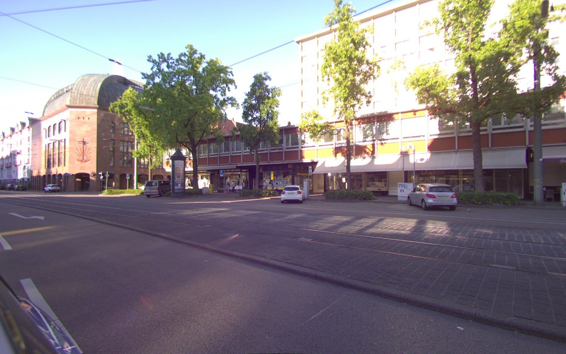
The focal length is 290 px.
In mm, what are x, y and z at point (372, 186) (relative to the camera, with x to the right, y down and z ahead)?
(10107, 1066, 31562)

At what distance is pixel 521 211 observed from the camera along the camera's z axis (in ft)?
52.4

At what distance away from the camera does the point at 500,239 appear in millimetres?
7101

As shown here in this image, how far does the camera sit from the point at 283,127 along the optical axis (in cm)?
3491

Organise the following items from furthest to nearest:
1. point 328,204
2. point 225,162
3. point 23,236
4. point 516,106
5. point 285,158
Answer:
point 225,162
point 285,158
point 328,204
point 516,106
point 23,236

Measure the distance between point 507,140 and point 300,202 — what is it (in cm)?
1654

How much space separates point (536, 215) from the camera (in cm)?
1446

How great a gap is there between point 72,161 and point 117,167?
768 centimetres

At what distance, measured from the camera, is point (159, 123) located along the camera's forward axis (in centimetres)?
3807

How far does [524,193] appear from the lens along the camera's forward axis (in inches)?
915

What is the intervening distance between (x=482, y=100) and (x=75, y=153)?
64.4 meters

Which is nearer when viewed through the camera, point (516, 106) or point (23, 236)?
point (23, 236)

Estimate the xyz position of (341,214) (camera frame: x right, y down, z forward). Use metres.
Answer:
(3.10, 1.84, 14.49)

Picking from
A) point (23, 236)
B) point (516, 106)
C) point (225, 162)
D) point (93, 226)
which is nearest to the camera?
point (23, 236)

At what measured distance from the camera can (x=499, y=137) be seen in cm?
2262

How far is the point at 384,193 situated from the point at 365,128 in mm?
6733

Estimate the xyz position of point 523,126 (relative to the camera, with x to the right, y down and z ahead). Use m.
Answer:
(19.49, -3.84, 23.39)

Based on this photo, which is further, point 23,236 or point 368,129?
point 368,129

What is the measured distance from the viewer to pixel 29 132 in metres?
75.4

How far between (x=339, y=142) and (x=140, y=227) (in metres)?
24.8

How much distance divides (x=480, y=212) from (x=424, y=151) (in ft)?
34.5

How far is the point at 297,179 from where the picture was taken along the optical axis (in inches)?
1466

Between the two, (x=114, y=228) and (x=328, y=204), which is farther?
(x=328, y=204)
